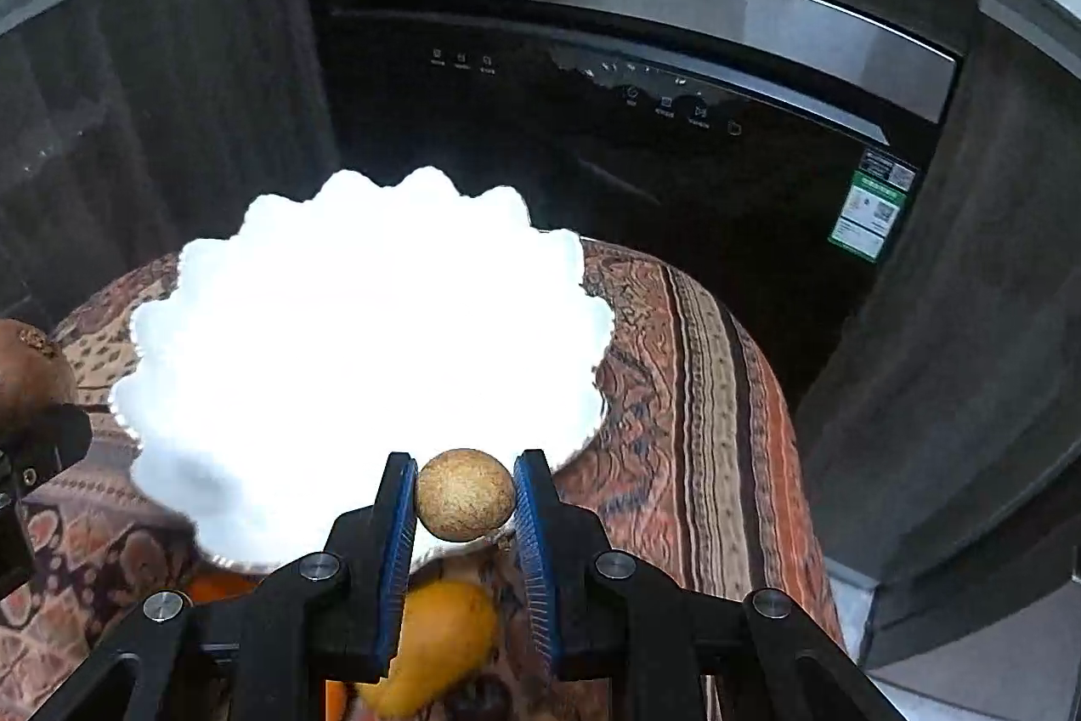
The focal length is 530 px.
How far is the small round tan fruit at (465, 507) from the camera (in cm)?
12.4
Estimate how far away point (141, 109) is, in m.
0.421
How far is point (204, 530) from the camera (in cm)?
20.8
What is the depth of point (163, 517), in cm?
26.8
